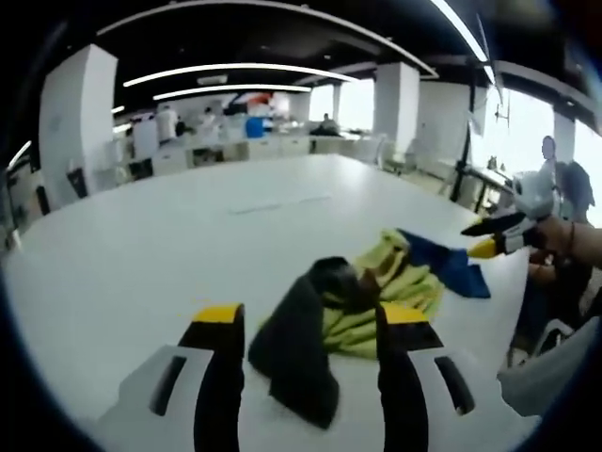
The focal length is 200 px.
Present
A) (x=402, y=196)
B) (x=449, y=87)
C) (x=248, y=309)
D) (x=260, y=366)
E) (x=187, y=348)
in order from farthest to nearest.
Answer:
1. (x=449, y=87)
2. (x=402, y=196)
3. (x=248, y=309)
4. (x=260, y=366)
5. (x=187, y=348)

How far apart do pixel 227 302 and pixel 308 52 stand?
4.88 meters

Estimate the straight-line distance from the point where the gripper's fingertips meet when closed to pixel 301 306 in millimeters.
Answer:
70

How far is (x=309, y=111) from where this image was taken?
18.736ft

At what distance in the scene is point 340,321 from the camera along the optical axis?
0.21 m

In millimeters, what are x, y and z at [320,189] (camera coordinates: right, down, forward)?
(39, -101, 623)

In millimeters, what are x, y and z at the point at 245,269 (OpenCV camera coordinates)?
(-97, 74, 296)

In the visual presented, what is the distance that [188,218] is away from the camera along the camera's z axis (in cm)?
42.8

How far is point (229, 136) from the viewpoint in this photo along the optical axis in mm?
2032

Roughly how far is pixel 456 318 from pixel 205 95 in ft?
21.99

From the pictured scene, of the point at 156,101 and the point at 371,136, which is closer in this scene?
the point at 371,136

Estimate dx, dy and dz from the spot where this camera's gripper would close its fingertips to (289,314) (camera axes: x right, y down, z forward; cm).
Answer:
(-1.6, 3.9, 5.7)

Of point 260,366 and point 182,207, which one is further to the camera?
point 182,207

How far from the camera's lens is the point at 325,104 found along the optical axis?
17.388 feet

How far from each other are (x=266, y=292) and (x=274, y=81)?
21.890ft

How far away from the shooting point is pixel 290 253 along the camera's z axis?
33.7 cm

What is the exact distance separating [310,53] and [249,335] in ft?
16.35

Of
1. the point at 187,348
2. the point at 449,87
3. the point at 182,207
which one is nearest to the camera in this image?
the point at 187,348

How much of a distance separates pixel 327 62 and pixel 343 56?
63.4cm

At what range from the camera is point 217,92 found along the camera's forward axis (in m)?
4.66

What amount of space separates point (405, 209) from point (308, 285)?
1.431 feet

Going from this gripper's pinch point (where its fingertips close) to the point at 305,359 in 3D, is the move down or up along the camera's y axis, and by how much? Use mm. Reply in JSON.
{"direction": "down", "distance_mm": 70}

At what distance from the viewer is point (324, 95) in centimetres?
523.7

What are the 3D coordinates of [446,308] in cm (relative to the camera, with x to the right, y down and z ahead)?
(20.4, 12.7, 22.3)

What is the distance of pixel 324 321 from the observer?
202mm

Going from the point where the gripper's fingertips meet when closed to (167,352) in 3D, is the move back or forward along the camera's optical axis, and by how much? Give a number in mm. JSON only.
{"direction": "back", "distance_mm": 72}

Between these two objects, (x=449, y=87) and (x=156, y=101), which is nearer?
(x=449, y=87)
